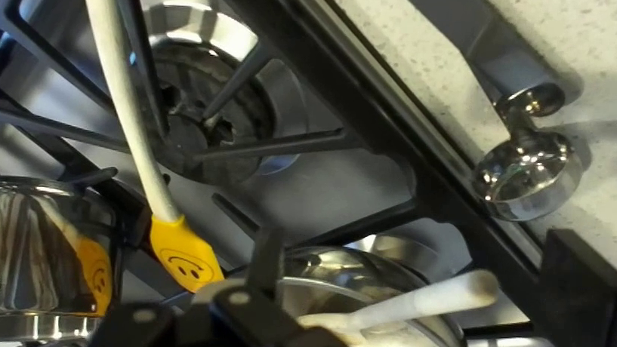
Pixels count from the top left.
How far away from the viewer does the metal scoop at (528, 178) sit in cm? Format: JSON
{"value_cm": 29.5}
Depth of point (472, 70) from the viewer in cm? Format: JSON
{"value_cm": 30.4}
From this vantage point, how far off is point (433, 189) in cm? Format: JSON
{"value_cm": 32.8}
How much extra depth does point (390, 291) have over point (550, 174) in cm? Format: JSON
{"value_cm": 4.6}
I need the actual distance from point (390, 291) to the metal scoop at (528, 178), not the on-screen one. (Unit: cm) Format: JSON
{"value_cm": 10.4}
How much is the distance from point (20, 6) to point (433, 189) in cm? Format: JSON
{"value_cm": 27.3}
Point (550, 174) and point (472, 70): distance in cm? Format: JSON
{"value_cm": 6.9}
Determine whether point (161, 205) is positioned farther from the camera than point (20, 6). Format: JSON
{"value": true}
